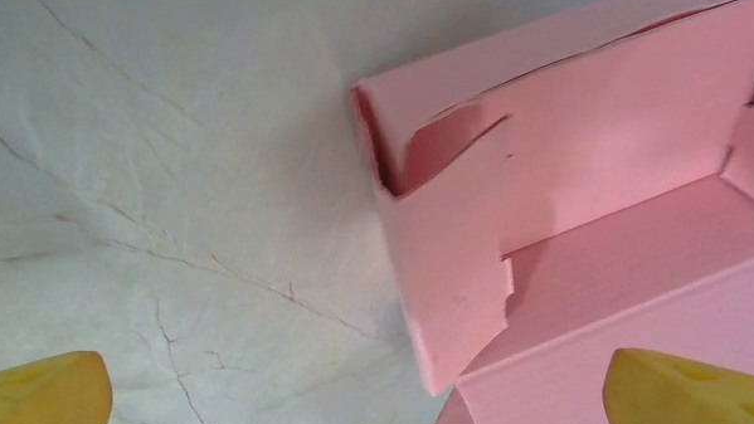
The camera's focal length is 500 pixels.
1. Say how far the tool tip is from the paper box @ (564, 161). Give it in centimetres. A rough figure will do.
11 cm
